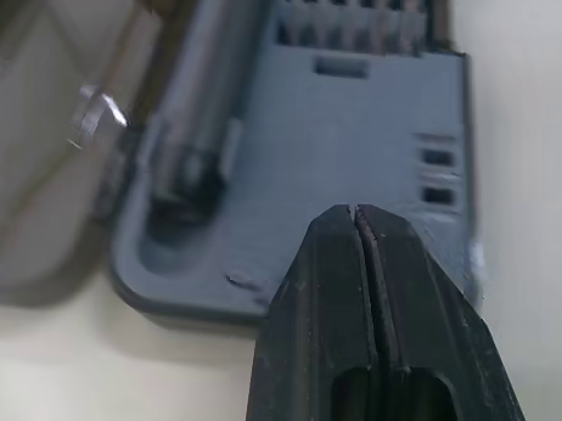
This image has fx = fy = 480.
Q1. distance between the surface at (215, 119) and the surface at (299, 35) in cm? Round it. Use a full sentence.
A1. The actual distance between the surface at (215, 119) and the surface at (299, 35) is close to 4 centimetres.

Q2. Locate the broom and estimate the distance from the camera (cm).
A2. I can't find the broom in this picture.

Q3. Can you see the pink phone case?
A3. no

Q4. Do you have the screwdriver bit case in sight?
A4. yes

